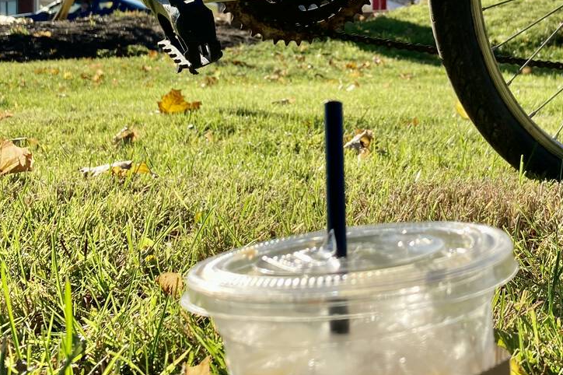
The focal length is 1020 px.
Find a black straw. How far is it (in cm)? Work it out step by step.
Pixel: (337, 201)
Opposite edges: (333, 102), (340, 333)
Span in the image = √((340 - 333)² + (333 - 102)²) = 231 px
Physical span ≈ 7.3 cm
Depth = focal length × physical span / span in the image = 1020 × 7.3 / 231 = 32.2 cm
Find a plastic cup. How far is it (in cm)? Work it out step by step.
Pixel: (354, 315)
Opposite edges: (187, 309), (515, 270)
Span in the image = √((515 - 187)² + (309 - 270)²) = 330 px
Physical span ≈ 9.7 cm
Depth = focal length × physical span / span in the image = 1020 × 9.7 / 330 = 30.0 cm
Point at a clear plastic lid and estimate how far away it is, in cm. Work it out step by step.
Pixel: (354, 273)
Opposite edges: (184, 291), (509, 252)
Span in the image = √((509 - 184)² + (291 - 252)²) = 327 px
Physical span ≈ 9.9 cm
Depth = focal length × physical span / span in the image = 1020 × 9.9 / 327 = 30.9 cm
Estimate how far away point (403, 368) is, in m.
0.298
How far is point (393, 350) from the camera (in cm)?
29.9
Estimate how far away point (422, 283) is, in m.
0.294
